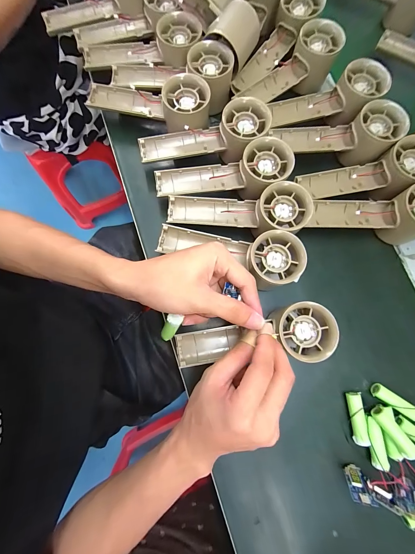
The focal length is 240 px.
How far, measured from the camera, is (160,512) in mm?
228

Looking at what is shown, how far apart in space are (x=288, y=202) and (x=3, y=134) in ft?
2.49

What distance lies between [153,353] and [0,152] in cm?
185.2

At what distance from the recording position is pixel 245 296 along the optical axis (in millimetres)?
214

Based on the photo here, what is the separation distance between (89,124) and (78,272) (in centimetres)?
57.9

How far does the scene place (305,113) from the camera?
313mm

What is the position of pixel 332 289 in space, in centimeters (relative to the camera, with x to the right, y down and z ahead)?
(15.8, 1.6, 30.7)

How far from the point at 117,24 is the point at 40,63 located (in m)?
0.28

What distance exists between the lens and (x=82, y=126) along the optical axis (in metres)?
0.60

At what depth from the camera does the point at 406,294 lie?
302 millimetres

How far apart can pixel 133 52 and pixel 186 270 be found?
1.094 ft

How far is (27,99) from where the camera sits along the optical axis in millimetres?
515

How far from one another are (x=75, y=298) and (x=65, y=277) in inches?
5.80

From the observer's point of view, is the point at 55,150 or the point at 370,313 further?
the point at 55,150

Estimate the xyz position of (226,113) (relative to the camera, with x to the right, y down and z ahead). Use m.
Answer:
(0.022, -0.193, 0.284)

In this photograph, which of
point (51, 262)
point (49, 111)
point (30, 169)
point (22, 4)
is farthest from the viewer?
point (30, 169)

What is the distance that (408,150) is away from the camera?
0.945 ft

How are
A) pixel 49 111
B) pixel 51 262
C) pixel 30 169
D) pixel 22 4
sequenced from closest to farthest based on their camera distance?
1. pixel 51 262
2. pixel 22 4
3. pixel 49 111
4. pixel 30 169

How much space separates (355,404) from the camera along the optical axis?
0.26 m

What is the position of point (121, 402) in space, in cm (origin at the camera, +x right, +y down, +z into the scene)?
(-13.5, 19.6, 36.4)

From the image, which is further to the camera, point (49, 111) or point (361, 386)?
point (49, 111)

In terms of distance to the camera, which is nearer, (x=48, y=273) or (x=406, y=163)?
(x=48, y=273)

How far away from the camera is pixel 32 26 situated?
1.465ft
